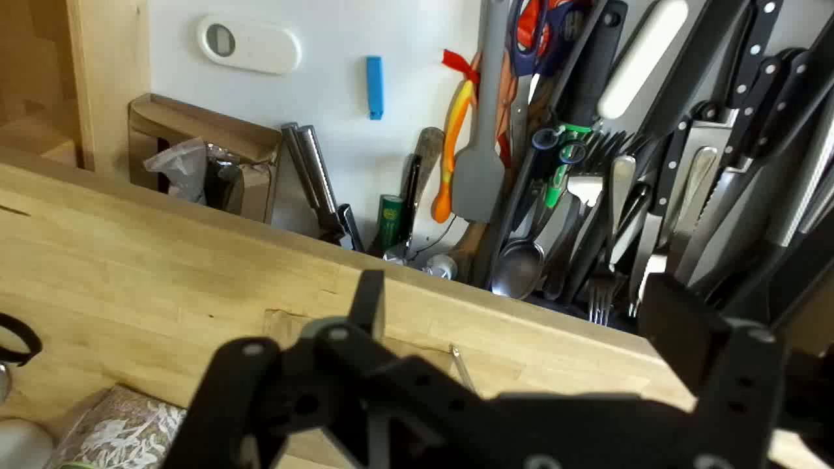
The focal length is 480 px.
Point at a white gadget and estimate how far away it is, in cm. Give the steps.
Position in the image: (250, 46)
Opposite edges: (196, 36), (301, 55)
Size in pixels = √((301 − 196)² + (55 − 36)²) = 107 px
Real size ≈ 10.7 cm
Depth = focal length × real size / size in pixels = 480 × 10.7 / 107 = 48.0 cm
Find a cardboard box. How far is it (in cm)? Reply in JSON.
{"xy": [201, 121], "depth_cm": 52.1}
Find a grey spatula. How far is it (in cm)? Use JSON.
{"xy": [479, 186], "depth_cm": 51.8}
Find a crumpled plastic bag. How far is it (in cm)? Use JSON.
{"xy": [179, 169], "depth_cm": 47.9}
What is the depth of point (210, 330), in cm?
43.0
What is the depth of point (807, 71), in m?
0.42
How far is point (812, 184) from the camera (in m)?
0.46
